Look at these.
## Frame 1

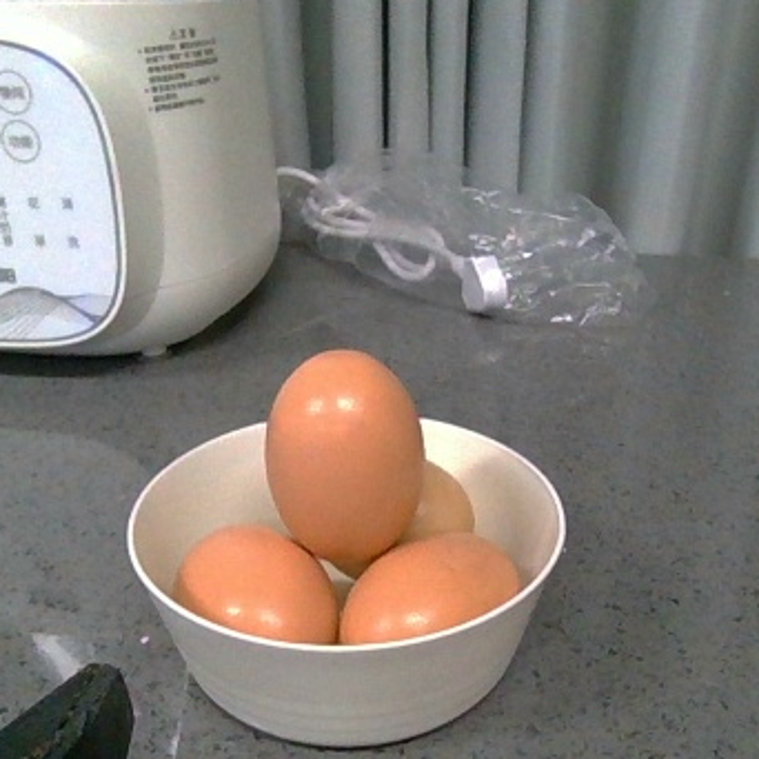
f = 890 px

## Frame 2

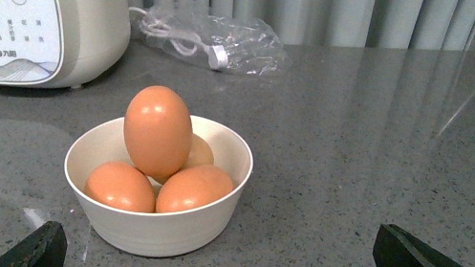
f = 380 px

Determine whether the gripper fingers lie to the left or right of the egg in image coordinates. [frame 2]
right

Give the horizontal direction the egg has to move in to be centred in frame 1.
right

